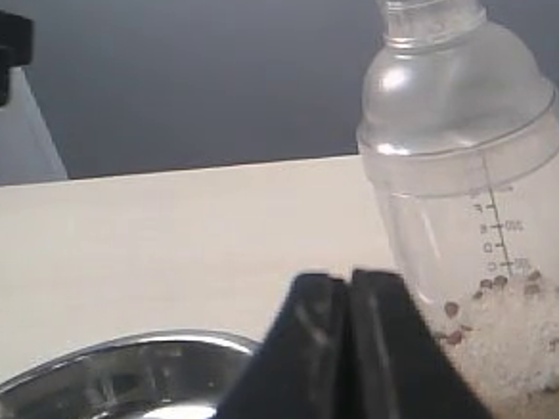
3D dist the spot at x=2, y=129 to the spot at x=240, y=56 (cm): 33.9
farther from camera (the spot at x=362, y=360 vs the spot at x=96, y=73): spot at x=96, y=73
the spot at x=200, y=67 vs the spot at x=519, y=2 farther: spot at x=200, y=67
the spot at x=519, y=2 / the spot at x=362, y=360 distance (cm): 74.3
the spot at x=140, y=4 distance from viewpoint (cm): 94.3
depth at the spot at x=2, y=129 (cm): 111.8
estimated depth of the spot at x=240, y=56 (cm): 93.2
